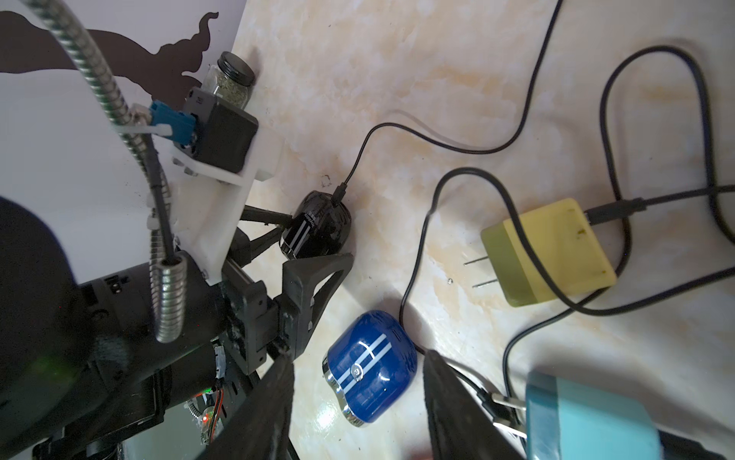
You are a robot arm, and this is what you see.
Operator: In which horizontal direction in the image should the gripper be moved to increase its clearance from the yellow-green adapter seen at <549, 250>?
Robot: left
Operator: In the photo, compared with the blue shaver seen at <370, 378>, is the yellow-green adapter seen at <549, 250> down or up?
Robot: up
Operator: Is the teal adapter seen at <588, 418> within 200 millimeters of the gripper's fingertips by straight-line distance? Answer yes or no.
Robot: yes
